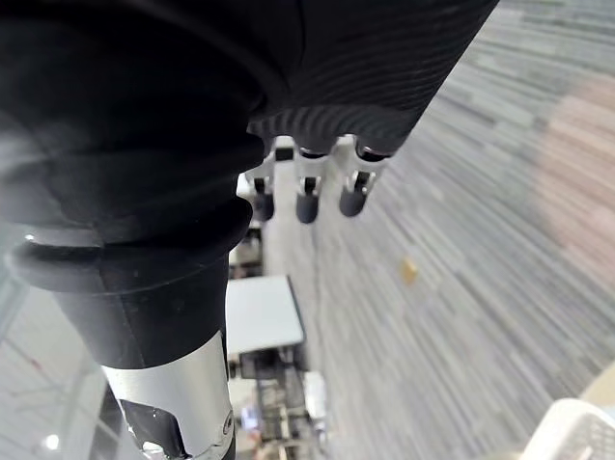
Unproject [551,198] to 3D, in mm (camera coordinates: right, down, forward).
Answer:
(594, -77, 726)

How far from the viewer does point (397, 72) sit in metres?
0.067

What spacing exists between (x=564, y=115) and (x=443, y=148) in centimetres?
40.4

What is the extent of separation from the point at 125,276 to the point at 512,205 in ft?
3.245

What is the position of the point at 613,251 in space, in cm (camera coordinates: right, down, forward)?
(63.6, 4.4, 60.9)

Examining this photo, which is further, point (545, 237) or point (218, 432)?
point (545, 237)

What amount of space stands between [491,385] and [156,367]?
1.200m

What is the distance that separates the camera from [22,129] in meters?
0.039

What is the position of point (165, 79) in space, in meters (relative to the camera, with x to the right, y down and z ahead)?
(-0.021, -0.022, 0.043)

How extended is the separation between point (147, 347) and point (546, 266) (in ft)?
3.100

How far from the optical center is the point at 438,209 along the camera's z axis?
1.130m

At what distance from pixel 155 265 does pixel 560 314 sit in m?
0.959

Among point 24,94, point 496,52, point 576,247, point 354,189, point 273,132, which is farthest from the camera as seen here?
point 496,52

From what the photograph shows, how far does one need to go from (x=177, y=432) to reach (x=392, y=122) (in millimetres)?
101

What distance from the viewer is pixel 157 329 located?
0.061m

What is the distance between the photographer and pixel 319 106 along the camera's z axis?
78 mm

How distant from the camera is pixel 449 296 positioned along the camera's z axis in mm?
1121

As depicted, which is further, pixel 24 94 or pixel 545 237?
pixel 545 237

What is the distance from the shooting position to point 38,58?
1.17 inches

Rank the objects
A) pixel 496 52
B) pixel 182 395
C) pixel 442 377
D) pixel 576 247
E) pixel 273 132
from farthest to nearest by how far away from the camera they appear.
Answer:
pixel 442 377 → pixel 496 52 → pixel 576 247 → pixel 273 132 → pixel 182 395

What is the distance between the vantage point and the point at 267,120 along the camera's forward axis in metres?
0.081

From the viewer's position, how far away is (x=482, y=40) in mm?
869
